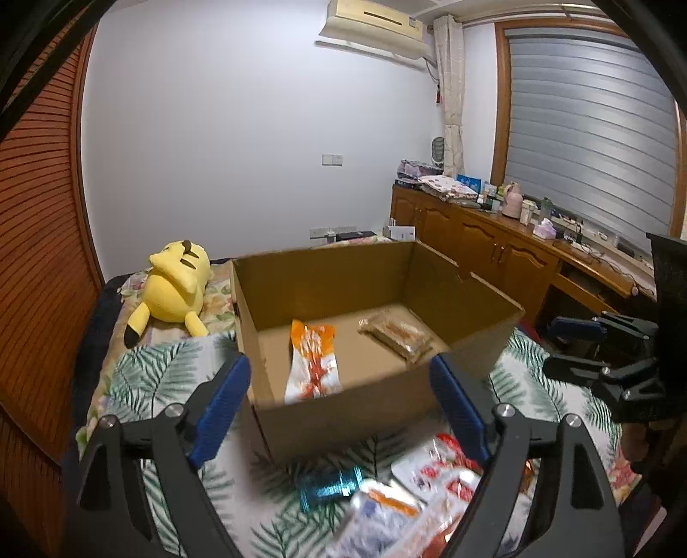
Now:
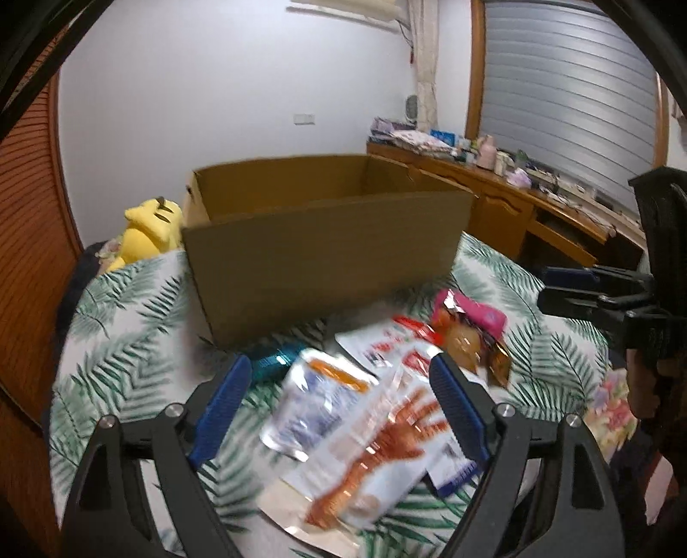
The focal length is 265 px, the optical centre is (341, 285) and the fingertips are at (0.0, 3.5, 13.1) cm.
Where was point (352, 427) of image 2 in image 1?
[404, 544]
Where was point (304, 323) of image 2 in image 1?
[357, 442]
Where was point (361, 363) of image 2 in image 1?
[411, 489]
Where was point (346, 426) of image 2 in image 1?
[399, 544]
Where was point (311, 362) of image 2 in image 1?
[369, 492]
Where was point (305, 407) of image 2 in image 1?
[364, 529]
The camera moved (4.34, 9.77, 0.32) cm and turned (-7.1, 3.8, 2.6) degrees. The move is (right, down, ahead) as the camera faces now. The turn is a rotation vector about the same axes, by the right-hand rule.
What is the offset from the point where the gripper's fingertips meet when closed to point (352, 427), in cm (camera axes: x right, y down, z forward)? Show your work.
Same point in image 1: (404, 544)
Lens distortion: too large to triangulate
Estimated depth ≈ 15.2 cm
Right of the camera ≈ 0.7 cm
Down from the camera ≈ 9.1 cm
From the fingertips = (right, down, depth) - fingertips = (0.7, 9.1, 15.2) - (0.0, 3.5, 13.1) = (0.7, 5.6, 2.1) cm
Would the fingertips close on that exact spot? no
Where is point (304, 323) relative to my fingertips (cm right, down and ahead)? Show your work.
Same point in image 1: (357, 442)
Lens distortion: too large to triangulate
Estimated depth ≈ 25.8 cm
Right of the camera = (x - centre x) · depth / focal length = (304 - 341) · 25.8 / 265 = -3.6 cm
Down from the camera = (y - centre y) · depth / focal length = (323 - 285) · 25.8 / 265 = 3.7 cm
From the fingertips = (right, down, depth) - fingertips = (-3.6, 3.7, 25.8) - (0.0, 3.5, 13.1) = (-3.6, 0.2, 12.7) cm
Would the fingertips close on that exact spot? no
